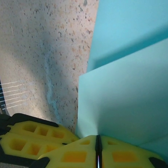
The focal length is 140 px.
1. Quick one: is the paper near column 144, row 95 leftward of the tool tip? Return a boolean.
False
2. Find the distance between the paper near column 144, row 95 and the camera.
0.061 meters.
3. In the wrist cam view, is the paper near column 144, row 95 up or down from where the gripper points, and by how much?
0.043 meters up.
